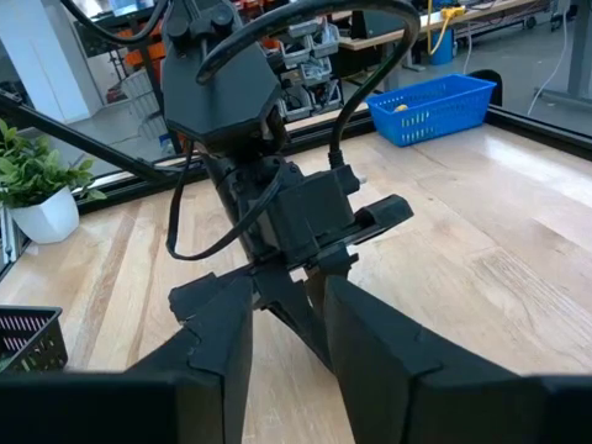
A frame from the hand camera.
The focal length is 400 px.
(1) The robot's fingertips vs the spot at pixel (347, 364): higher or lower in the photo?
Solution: higher
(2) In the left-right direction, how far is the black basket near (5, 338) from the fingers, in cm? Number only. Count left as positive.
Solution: 24.3
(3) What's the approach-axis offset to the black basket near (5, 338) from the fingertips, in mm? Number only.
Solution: 221
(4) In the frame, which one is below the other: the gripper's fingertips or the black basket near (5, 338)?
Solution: the black basket near (5, 338)
